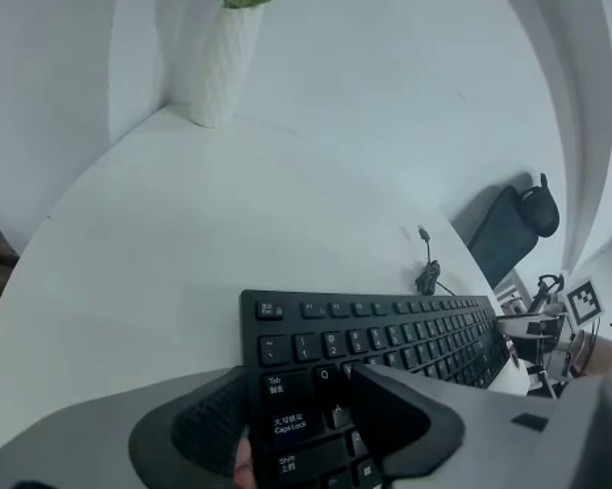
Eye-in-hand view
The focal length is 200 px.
the spot at pixel (309, 250)/the spot at pixel (140, 234) closer to camera: the spot at pixel (140, 234)
depth to the spot at pixel (175, 175): 176 millimeters
nearer of the spot at pixel (215, 338) and the spot at pixel (278, 161): the spot at pixel (215, 338)
the spot at pixel (390, 229) distance from viewpoint: 302 millimeters
the spot at pixel (188, 187) depth: 173 millimeters
Euclidean the spot at pixel (140, 234)–the spot at pixel (309, 250): 143 millimeters
